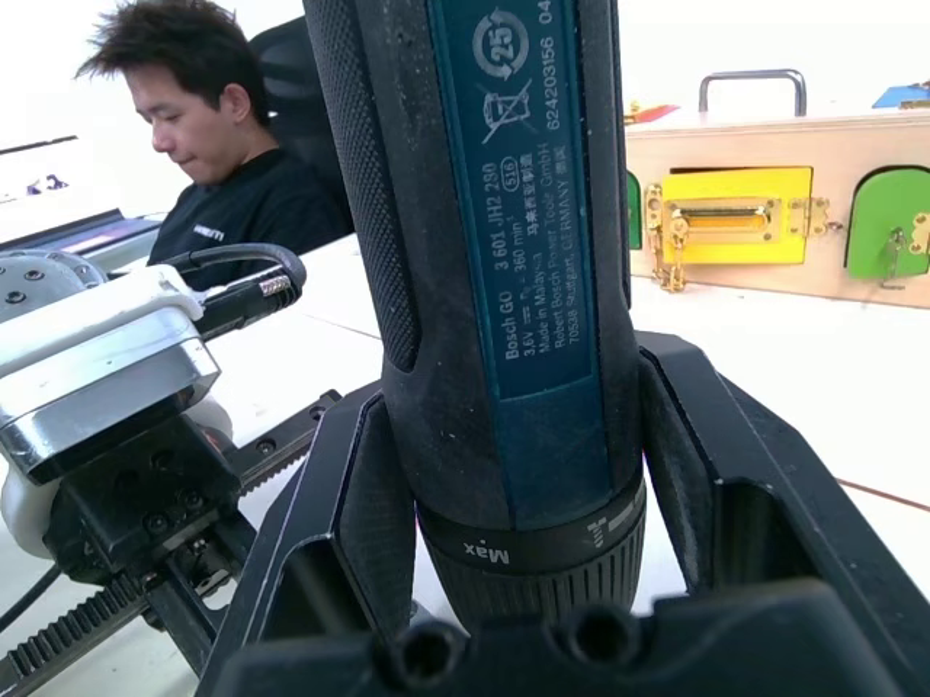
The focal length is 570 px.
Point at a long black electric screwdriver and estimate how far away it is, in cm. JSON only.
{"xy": [475, 112], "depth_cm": 6.0}
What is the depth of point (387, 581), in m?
0.07
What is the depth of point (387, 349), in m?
0.07
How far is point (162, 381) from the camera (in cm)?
12.1
